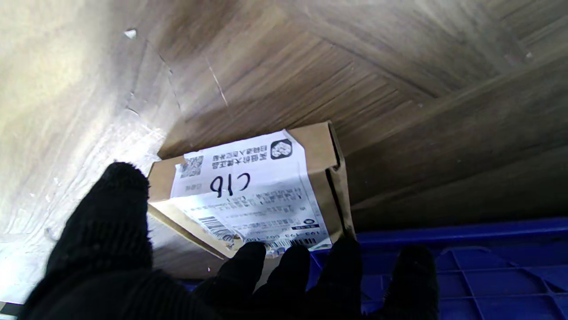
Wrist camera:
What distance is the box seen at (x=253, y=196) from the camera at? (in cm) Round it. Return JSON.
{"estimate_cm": 11}

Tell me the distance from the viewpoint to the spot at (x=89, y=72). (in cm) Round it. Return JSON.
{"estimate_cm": 11}

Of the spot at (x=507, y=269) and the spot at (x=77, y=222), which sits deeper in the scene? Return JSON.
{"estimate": "spot at (x=507, y=269)"}

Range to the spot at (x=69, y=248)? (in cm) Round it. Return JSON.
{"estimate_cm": 6}

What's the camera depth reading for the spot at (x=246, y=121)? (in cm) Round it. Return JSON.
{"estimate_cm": 13}

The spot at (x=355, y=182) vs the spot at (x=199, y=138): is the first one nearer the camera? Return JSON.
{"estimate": false}

